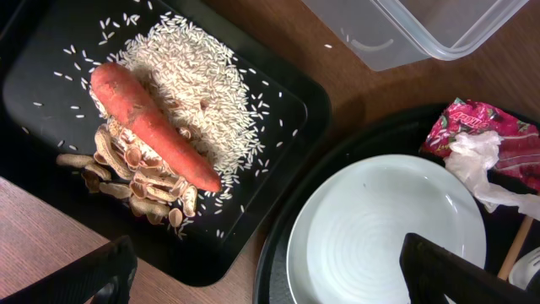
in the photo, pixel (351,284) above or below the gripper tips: Below.
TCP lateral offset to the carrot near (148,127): Left 4 in.
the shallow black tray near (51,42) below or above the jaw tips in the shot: Above.
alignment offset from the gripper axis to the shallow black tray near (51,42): Left 7 in / up 2 in.
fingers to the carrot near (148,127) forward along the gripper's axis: 5 in.
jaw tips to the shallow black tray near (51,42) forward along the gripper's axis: 7 in.
